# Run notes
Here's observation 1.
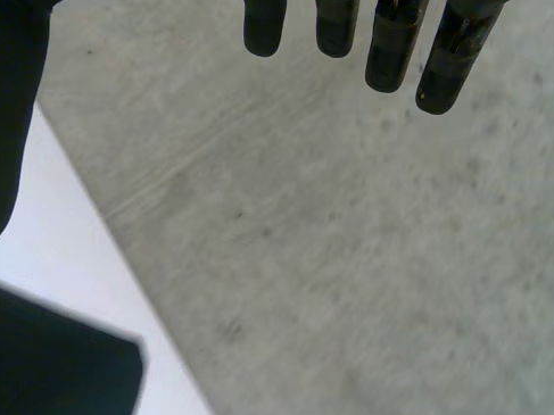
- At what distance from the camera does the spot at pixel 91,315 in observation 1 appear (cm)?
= 39.9
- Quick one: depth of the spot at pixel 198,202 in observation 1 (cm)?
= 55.2
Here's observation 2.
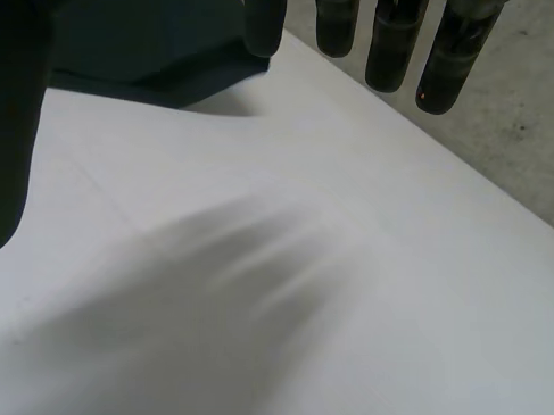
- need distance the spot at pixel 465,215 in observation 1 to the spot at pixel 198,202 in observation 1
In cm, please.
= 30.9
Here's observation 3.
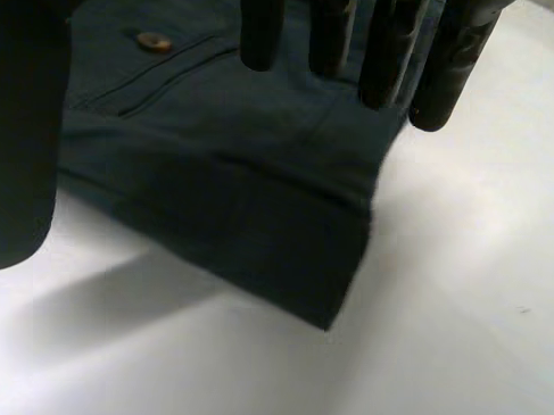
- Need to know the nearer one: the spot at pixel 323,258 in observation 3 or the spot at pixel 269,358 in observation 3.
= spot at pixel 269,358 in observation 3
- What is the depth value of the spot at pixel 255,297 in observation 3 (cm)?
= 15.6
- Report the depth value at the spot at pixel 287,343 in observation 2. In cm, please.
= 21.4
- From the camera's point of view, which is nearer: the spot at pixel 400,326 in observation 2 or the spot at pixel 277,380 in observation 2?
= spot at pixel 277,380 in observation 2
